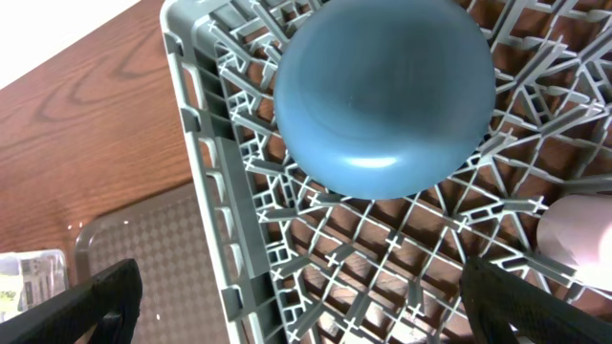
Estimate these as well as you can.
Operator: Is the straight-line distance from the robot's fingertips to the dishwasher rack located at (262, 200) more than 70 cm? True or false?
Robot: false
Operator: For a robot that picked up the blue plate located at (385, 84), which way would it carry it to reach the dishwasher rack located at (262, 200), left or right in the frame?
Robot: left
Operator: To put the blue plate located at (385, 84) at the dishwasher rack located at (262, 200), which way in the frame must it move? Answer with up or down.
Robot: down
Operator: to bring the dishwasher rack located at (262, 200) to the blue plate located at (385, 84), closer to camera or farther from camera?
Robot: closer
